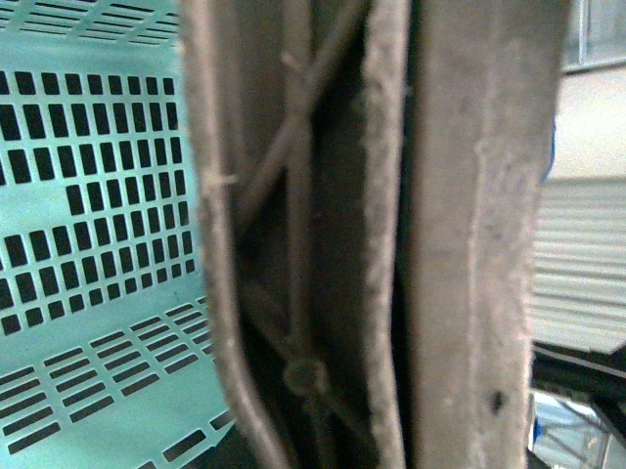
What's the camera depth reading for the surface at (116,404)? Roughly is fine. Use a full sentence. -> The depth of the surface at (116,404) is 0.24 m.
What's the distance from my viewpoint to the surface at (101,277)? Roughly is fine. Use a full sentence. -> The depth of the surface at (101,277) is 0.29 m.
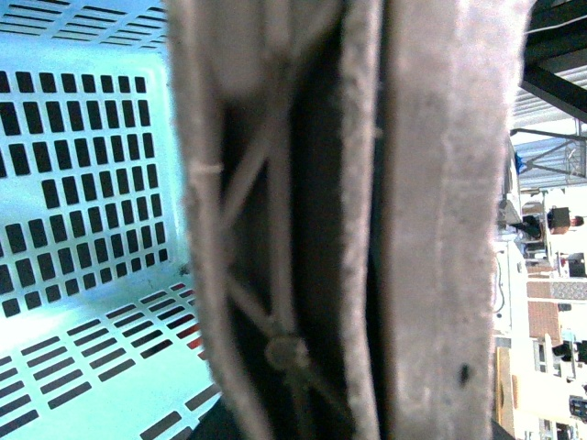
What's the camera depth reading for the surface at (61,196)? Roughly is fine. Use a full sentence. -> The depth of the surface at (61,196) is 0.27 m.
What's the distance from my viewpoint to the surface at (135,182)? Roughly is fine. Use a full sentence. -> The depth of the surface at (135,182) is 0.31 m.
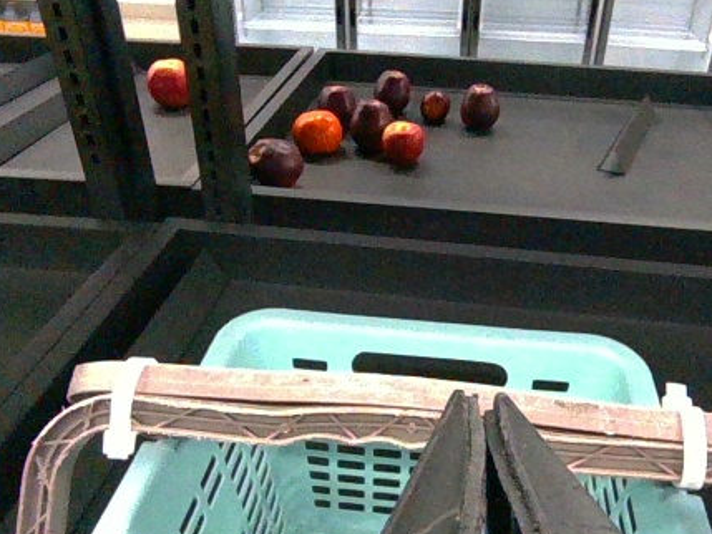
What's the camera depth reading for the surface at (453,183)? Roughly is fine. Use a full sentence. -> The depth of the surface at (453,183) is 1.11 m.
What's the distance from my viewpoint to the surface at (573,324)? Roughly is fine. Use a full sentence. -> The depth of the surface at (573,324) is 0.77 m.
